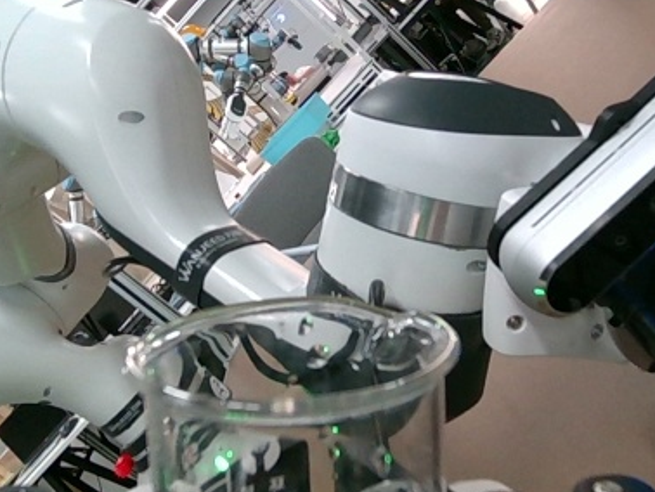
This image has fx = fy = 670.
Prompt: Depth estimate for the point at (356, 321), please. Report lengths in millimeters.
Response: Roughly 134 mm.

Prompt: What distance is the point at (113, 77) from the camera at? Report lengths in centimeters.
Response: The depth is 39.5 cm.

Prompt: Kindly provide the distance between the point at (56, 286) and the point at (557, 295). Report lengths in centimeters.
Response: Roughly 66.6 cm in a straight line.

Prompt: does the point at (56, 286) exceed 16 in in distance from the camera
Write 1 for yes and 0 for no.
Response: 1

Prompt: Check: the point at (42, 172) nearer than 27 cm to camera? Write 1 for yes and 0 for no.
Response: 0

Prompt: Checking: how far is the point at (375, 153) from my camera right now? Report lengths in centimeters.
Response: 26.4 cm.

